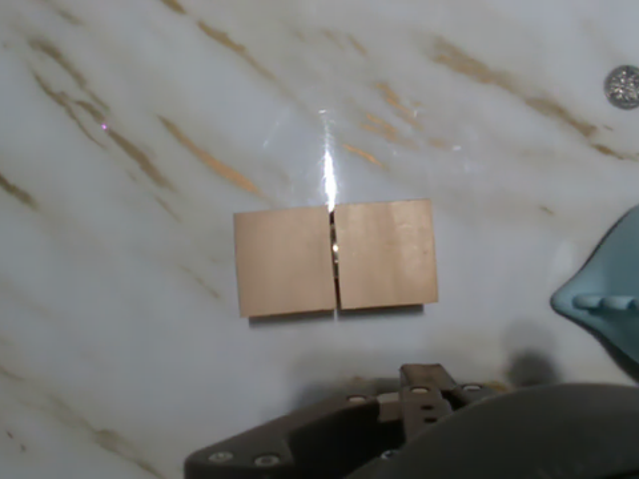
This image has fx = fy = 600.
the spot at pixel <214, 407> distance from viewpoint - 33 cm
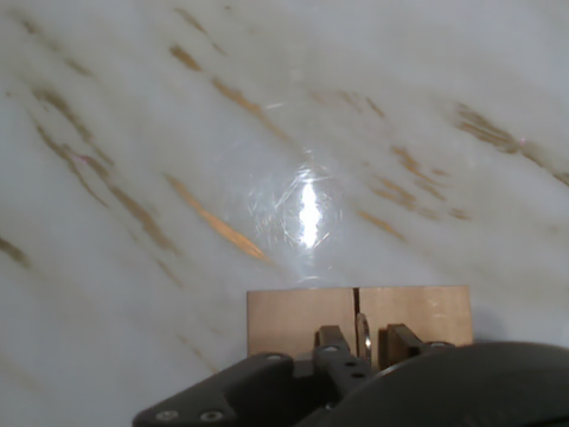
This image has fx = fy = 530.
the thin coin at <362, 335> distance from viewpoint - 23 cm
